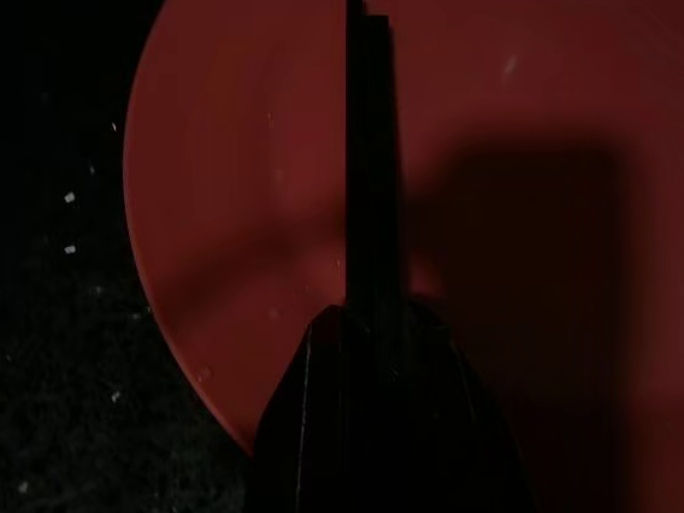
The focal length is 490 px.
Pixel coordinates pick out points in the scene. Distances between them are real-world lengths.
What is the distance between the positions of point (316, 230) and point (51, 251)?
7.9cm

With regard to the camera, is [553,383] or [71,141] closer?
[553,383]

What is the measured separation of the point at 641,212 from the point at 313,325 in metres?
0.081

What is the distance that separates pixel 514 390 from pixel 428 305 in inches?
1.04

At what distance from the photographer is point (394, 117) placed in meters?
0.117

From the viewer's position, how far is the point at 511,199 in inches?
4.71

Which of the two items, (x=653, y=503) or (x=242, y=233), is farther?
(x=242, y=233)

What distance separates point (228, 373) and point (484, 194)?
73 mm

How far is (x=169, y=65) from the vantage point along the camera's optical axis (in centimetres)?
12.6

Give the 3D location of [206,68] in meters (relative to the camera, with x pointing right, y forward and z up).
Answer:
(-0.035, 0.124, 0.048)

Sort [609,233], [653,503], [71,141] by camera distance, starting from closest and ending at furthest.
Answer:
1. [653,503]
2. [609,233]
3. [71,141]

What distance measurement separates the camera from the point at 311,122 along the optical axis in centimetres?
12.9

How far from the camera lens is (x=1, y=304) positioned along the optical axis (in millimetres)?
135

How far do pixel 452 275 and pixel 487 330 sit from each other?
0.58 inches

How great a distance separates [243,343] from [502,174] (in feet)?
0.245

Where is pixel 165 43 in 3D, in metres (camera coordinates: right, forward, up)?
(-0.046, 0.128, 0.056)

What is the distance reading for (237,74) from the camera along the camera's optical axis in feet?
0.411

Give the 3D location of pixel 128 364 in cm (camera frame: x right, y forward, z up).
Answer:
(-5.7, 12.8, -2.9)

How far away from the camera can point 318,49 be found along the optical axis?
13.4 cm

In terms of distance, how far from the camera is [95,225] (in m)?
0.141

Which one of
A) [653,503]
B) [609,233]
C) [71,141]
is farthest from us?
[71,141]

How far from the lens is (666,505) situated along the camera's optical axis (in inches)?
3.67
